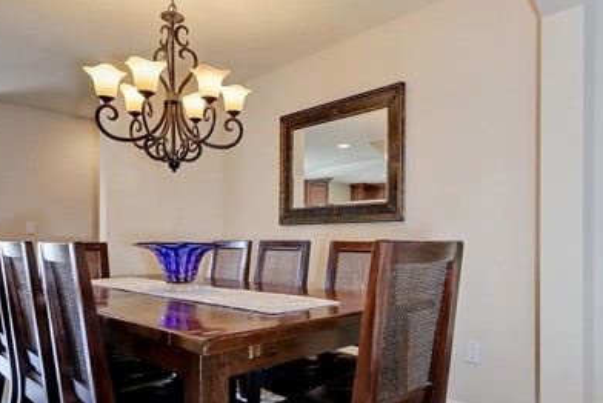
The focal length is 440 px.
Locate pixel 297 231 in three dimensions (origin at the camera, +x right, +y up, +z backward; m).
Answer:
(-0.02, -0.24, -3.43)

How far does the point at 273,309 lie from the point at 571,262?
1297 millimetres

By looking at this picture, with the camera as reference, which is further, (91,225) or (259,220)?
(91,225)

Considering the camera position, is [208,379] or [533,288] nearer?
[208,379]

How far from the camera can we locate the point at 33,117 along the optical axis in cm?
466

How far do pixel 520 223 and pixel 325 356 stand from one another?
1.18 meters

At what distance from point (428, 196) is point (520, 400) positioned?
1188 millimetres

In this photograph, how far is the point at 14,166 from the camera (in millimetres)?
4497

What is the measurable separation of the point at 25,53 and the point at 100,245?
156 centimetres

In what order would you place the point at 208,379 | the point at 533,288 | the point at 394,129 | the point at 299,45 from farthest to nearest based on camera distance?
the point at 299,45
the point at 394,129
the point at 533,288
the point at 208,379

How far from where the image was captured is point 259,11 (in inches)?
110

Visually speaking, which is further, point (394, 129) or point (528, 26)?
point (394, 129)

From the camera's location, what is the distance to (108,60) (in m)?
3.48

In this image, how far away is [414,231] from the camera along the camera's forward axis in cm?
261

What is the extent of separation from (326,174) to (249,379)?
1.65 meters

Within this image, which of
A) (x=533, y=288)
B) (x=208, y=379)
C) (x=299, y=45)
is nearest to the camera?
(x=208, y=379)

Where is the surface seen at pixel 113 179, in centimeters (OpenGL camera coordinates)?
(-159, 17, -386)

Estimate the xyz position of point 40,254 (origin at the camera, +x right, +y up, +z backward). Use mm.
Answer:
(-845, -179, -1473)

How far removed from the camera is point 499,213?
2254 mm

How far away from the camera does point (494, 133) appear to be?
231 centimetres

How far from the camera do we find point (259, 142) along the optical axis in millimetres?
3865

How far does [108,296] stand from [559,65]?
7.31ft

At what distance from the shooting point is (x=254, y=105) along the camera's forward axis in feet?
12.9
